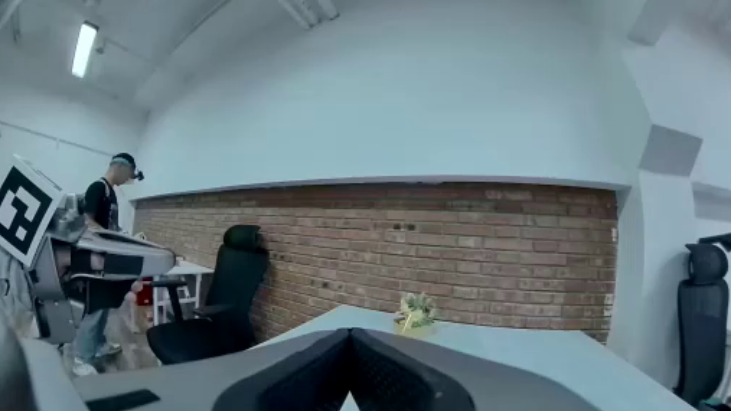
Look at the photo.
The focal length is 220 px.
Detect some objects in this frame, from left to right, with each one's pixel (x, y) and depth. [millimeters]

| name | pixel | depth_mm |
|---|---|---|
| white table | [160, 297] | 1512 |
| black office chair | [222, 326] | 1132 |
| green plant | [417, 310] | 806 |

